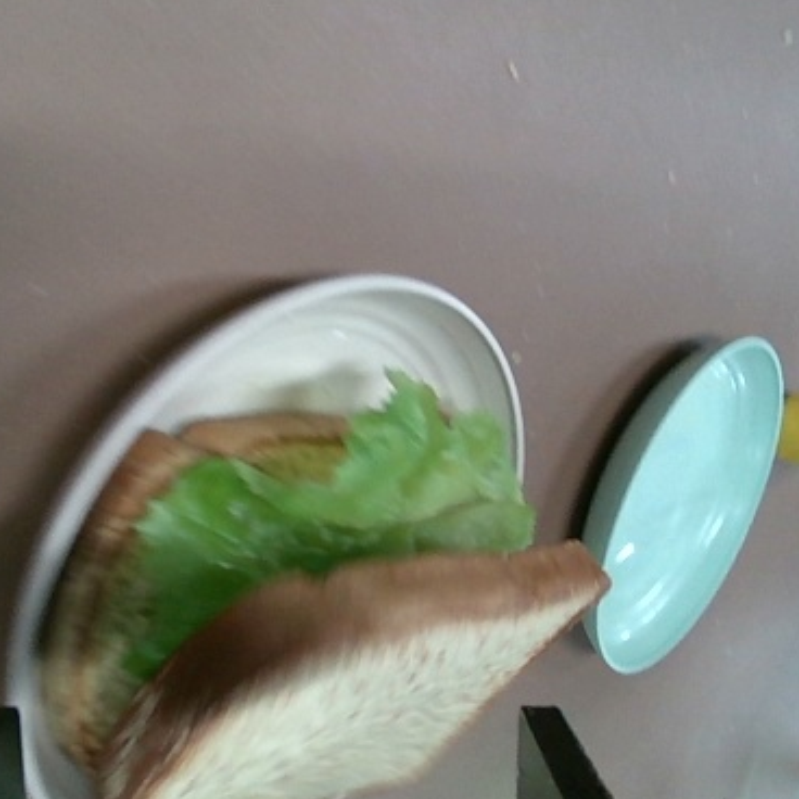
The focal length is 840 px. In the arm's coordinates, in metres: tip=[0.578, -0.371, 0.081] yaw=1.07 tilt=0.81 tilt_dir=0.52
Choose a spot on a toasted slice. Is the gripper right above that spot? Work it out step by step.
Toasted slice: at (326, 689)
Spot straight below the gripper: (194, 652)
Offset right in the image: about 0.021 m
Offset up in the image: about -0.011 m
Image right, in the arm's axes = (cos(yaw), sin(yaw)) = (cos(1.07), sin(1.07)) = (0.480, 0.877)
Image up, in the arm's axes = (-sin(yaw), cos(yaw)) = (-0.877, 0.480)
Move = offset right * image right + offset up * image up = 0.021 * (0.480, 0.877) + (-0.011) * (-0.877, 0.480) = (0.020, 0.013) m
Target = tip + move = (0.578, -0.371) + (0.020, 0.013) = (0.598, -0.358) m
Distance to move = sqrt(0.020^2 + 0.013^2) = 0.024 m
Lined up (within 0.02 m)? 0.024 >= 0.02, so no
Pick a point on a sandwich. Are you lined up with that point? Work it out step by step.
Sandwich: at (298, 598)
Spot straight below the gripper: (194, 652)
Offset right in the image: about 0.025 m
Offset up in the image: about 0.004 m
Image right, in the arm's axes = (cos(yaw), sin(yaw)) = (cos(1.07), sin(1.07)) = (0.480, 0.877)
Image up, in the arm's axes = (-sin(yaw), cos(yaw)) = (-0.877, 0.480)
Move = offset right * image right + offset up * image up = 0.025 * (0.480, 0.877) + 0.004 * (-0.877, 0.480) = (0.008, 0.024) m
Target = tip + move = (0.578, -0.371) + (0.008, 0.024) = (0.586, -0.347) m
Distance to move = sqrt(0.008^2 + 0.024^2) = 0.025 m
Lined up (within 0.02 m)? 0.025 >= 0.02, so no
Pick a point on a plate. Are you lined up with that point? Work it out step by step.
Plate: at (678, 493)
Spot straight below the gripper: (194, 652)
Offset right in the image: about 0.368 m
Offset up in the image: about -0.151 m, ignoring height (the point only appears above the landing spot because of the viewpoint)
Image right, in the arm's axes = (cos(yaw), sin(yaw)) = (cos(1.07), sin(1.07)) = (0.480, 0.877)
Image up, in the arm's axes = (-sin(yaw), cos(yaw)) = (-0.877, 0.480)
Move = offset right * image right + offset up * image up = 0.368 * (0.480, 0.877) + (-0.151) * (-0.877, 0.480) = (0.309, 0.250) m
Target = tip + move = (0.578, -0.371) + (0.309, 0.250) = (0.887, -0.121) m
Distance to move = sqrt(0.309^2 + 0.250^2) = 0.397 m
Lined up (within 0.02 m)? 0.397 >= 0.02, so no
